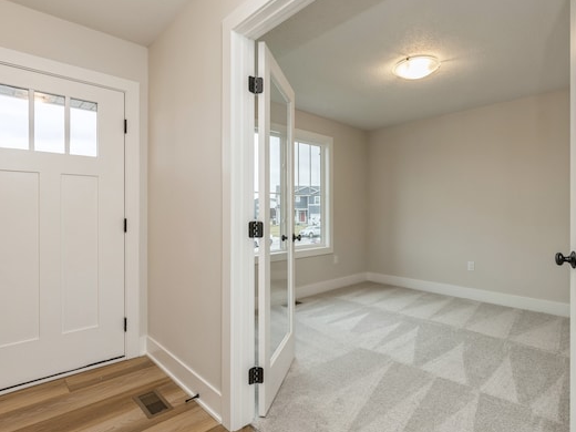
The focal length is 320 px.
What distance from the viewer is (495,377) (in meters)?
2.10

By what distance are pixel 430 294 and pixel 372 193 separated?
5.58ft

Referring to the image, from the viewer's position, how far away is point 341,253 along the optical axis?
464cm

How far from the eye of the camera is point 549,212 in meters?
3.39

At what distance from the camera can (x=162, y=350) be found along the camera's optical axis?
235 centimetres

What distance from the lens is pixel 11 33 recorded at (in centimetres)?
207

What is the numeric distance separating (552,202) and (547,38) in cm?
186

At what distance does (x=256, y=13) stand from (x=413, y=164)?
3.59 m

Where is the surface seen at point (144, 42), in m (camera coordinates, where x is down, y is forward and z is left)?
(-1.33, 2.50, 1.10)

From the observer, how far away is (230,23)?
162 cm

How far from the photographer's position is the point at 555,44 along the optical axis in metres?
2.35

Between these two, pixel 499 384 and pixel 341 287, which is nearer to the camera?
pixel 499 384

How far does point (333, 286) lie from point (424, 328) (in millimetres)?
1640

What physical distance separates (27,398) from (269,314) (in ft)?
5.15

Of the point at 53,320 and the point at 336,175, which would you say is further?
the point at 336,175

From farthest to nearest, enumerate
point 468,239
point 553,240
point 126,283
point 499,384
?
point 468,239
point 553,240
point 126,283
point 499,384

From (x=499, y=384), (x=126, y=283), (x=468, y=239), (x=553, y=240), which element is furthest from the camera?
(x=468, y=239)

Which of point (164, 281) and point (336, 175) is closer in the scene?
point (164, 281)

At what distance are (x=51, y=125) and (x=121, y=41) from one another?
826mm

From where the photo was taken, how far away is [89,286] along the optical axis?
2358mm

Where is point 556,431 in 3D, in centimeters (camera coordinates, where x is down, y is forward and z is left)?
(108, 157, -135)

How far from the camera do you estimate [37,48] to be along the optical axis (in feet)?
7.07

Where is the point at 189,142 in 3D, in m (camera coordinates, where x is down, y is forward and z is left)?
(-0.46, 2.02, 0.61)
